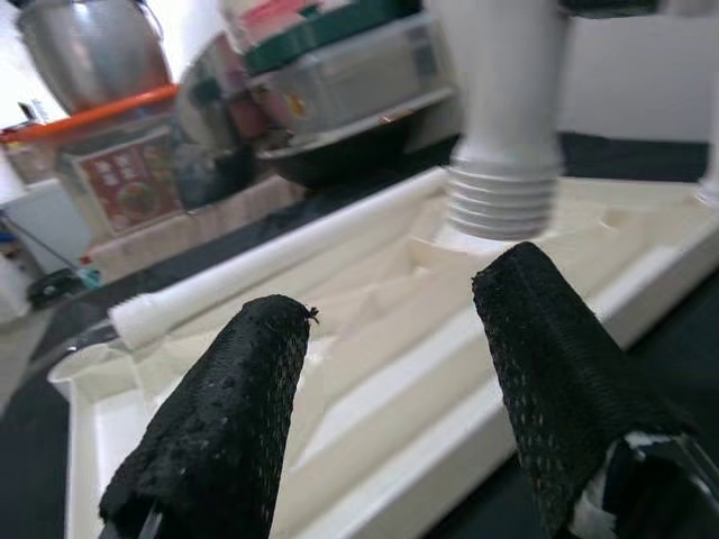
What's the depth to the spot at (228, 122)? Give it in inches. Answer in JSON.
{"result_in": 42.4}

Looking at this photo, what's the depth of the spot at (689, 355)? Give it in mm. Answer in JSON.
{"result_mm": 259}

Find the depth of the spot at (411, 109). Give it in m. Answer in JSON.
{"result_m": 0.802}

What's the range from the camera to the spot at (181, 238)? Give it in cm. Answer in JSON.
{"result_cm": 104.7}

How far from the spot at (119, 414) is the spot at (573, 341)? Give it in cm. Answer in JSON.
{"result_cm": 37.4}

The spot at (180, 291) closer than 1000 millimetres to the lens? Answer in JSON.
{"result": true}

